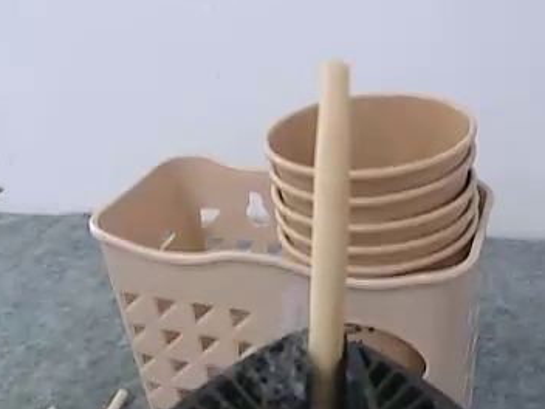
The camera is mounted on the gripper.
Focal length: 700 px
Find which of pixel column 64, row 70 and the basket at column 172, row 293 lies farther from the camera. Pixel column 64, row 70 is the more distant one.
